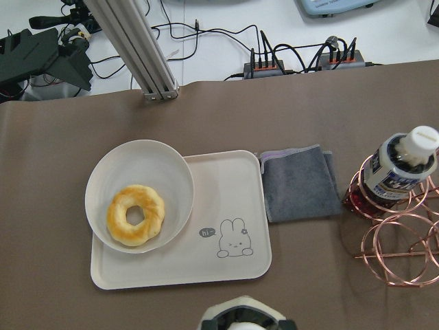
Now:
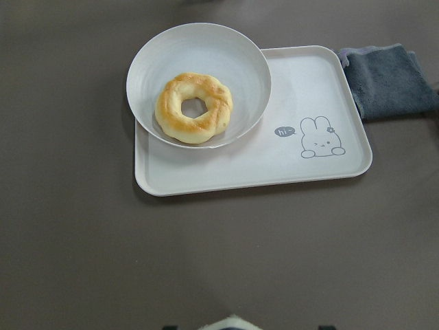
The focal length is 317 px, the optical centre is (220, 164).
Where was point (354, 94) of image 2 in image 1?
[265, 200]
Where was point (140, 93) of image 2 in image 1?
[97, 200]
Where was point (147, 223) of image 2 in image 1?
[99, 309]
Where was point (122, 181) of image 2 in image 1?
[83, 273]
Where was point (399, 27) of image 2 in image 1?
[324, 123]
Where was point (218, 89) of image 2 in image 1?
[151, 201]
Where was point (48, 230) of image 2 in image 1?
[34, 311]
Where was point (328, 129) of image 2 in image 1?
[242, 231]
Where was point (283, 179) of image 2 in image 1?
[200, 276]
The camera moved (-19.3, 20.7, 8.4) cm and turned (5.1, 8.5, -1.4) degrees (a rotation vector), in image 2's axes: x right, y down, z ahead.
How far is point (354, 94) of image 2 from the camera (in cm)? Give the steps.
Match in image 1: (265, 200)
Lens distortion: small
With the camera's turn undone = (265, 200) rotated by (-5.1, -8.5, 1.4) degrees = (217, 229)
Shift in x = 217 - 354 = -137 px
Pixels from centre = 217 - 220 = -3 px
Depth = (focal length * move right - pixels from centre * move ahead) / shift = (317 * (-19.3) - (-3) * 8.4) / (-137) = (-6118.1 - (-25.2)) / (-137) = -6092.9 / (-137) = 44.5 cm
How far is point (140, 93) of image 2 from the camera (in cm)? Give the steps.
Match in image 1: (97, 200)
Lens distortion: small
With the camera's turn undone = (97, 200) rotated by (-5.1, -8.5, 1.4) degrees = (35, 229)
Shift in y = 229 - 93 = 136 px
Pixels from centre = 229 - 164 = 65 px
Depth = (focal length * move down - pixels from centre * move ahead) / shift = (317 * 20.7 - 65 * 8.4) / 136 = (6561.9 - 546) / 136 = 6015.9 / 136 = 44.2 cm
